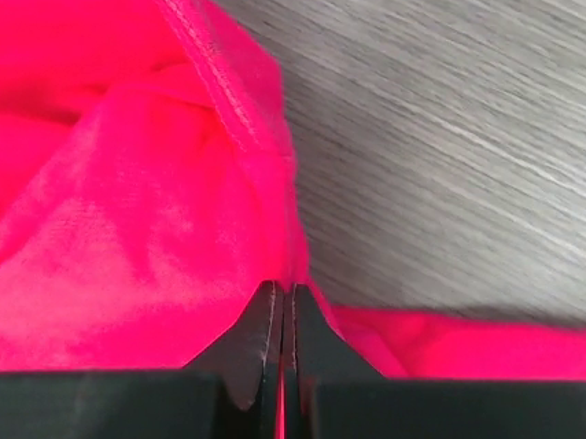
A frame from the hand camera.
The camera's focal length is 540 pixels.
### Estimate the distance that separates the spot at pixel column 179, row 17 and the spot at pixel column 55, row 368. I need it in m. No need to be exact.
0.12 metres

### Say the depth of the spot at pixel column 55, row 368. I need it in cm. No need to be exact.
18 centimetres

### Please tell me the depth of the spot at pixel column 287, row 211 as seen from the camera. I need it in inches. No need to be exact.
6 inches

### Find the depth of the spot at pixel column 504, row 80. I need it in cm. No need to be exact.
17 centimetres

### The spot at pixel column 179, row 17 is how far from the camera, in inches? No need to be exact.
5 inches

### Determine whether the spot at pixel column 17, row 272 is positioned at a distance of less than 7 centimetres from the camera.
no

